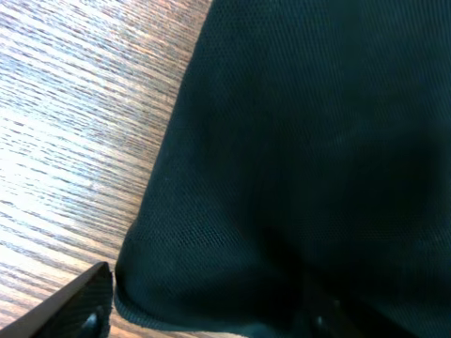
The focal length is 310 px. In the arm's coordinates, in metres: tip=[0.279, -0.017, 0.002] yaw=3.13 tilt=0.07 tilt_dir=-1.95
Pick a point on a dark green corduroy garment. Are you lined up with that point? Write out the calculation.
Dark green corduroy garment: at (334, 154)
Spot straight below the gripper: (206, 277)
Offset right in the image ~ 0.038 m
Offset up in the image ~ 0.038 m
Image right, in the arm's axes = (cos(yaw), sin(yaw)) = (cos(3.13), sin(3.13)) = (-1.000, 0.012)
Image up, in the arm's axes = (-sin(yaw), cos(yaw)) = (-0.012, -1.000)
Move = offset right * image right + offset up * image up = 0.038 * (-1.000, 0.012) + 0.038 * (-0.012, -1.000) = (-0.038, -0.038) m
New position = tip + move = (0.279, -0.017) + (-0.038, -0.038) = (0.241, -0.055) m
Length of the move = sqrt((-0.038)**2 + (-0.038)**2) = 0.054 m
Lined up (within 0.02 m)? 0.054 >= 0.02, so no
